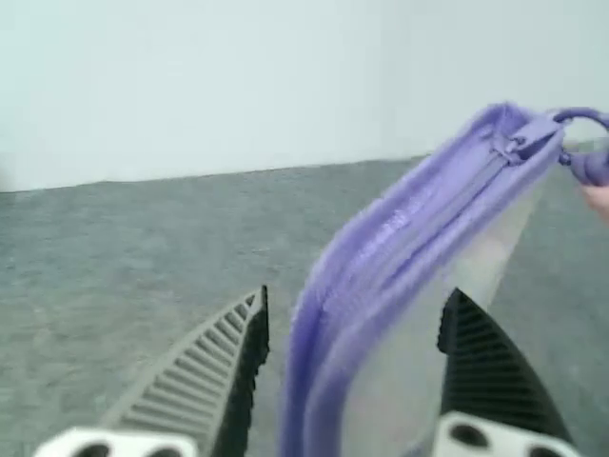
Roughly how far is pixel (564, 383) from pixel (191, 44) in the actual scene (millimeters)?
437 millimeters
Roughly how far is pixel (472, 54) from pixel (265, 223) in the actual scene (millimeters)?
318 millimeters
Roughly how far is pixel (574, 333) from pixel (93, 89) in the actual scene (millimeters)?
489 millimeters
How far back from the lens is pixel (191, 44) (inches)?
16.9 inches
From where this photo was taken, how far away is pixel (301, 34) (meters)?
0.449 meters
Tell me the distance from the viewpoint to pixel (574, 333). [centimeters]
34.7 centimeters
